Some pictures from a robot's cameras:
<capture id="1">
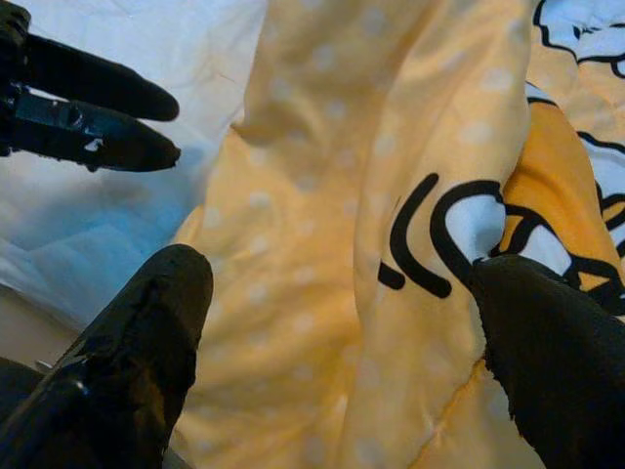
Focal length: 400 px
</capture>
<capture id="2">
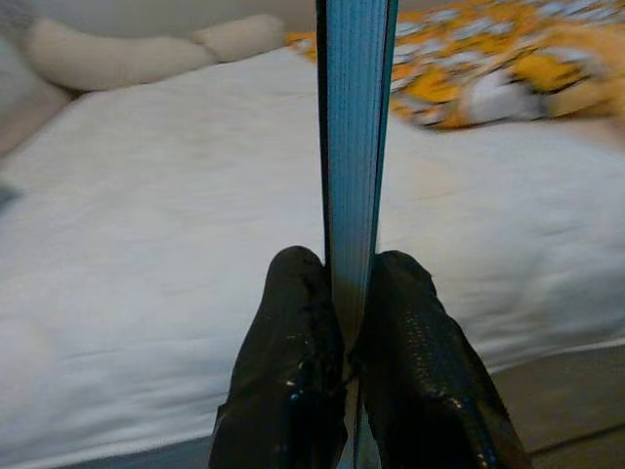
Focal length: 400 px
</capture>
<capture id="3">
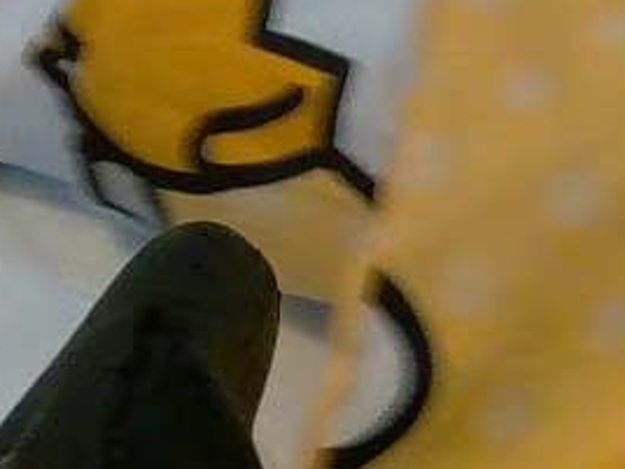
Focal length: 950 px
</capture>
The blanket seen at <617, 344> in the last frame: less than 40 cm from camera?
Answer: Yes
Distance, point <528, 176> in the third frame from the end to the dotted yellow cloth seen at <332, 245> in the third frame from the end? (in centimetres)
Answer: Roughly 9.2 cm
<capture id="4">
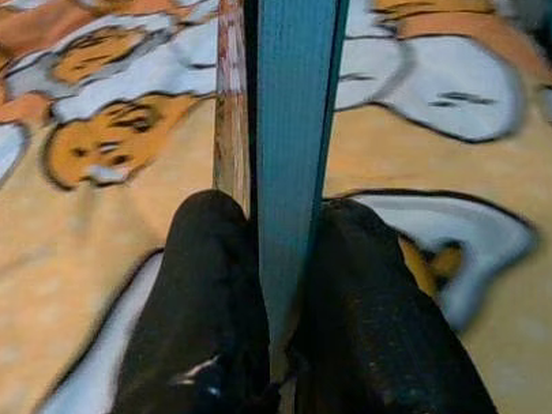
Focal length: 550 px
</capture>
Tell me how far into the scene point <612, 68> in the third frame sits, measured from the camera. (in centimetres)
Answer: Roughly 21.0 cm
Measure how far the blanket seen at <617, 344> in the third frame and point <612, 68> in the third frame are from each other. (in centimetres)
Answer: Roughly 6.6 cm
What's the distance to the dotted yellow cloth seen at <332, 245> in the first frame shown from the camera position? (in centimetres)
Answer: Roughly 19.8 cm
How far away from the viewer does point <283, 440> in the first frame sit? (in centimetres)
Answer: Roughly 20.1 cm
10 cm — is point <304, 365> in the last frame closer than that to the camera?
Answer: Yes
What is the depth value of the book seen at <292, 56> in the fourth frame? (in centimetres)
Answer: Roughly 6.7 cm
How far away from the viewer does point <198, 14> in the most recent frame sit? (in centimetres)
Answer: Roughly 58.3 cm
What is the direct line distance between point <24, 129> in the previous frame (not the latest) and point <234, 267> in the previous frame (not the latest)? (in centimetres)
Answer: Roughly 20.0 cm
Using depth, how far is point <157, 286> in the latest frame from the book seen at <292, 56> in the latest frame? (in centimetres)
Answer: Roughly 3.4 cm
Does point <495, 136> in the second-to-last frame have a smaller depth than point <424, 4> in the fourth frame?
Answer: Yes
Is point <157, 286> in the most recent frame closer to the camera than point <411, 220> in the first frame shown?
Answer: Yes
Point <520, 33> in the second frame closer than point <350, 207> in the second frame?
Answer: No
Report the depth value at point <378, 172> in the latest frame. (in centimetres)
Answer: Roughly 31.4 cm
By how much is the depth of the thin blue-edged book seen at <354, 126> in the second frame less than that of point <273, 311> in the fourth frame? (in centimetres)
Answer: 2.1 cm
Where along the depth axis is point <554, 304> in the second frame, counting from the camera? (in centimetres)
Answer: Roughly 36.5 cm
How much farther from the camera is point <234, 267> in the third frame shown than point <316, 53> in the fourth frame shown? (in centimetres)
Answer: 3.0 cm
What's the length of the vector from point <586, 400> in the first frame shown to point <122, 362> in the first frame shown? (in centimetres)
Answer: Roughly 7.2 cm
